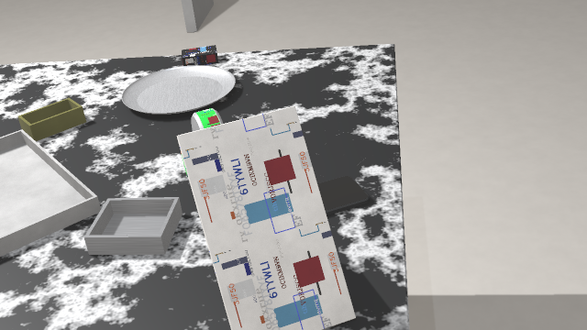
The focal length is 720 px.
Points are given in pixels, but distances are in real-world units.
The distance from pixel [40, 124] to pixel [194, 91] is 27.8cm.
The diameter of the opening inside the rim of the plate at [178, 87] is 20.7cm.
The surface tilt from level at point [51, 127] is 90 deg.
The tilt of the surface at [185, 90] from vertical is 90 deg.
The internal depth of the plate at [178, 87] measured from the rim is 1.2cm.
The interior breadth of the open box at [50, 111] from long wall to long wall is 4.7cm.
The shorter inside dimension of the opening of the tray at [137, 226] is 8.0cm.
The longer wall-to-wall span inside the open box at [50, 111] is 8.6cm.
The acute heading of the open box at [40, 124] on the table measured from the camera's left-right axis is 39 deg.
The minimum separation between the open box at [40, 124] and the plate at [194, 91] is 7.1cm.
